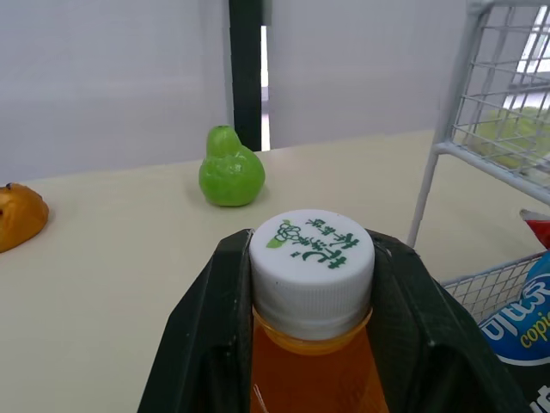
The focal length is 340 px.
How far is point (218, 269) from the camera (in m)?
0.07
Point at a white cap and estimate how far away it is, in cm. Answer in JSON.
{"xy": [311, 256], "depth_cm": 7.7}
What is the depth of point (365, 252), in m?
0.08
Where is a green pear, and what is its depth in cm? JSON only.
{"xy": [230, 168], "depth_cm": 36.2}
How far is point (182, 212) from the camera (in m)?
0.37
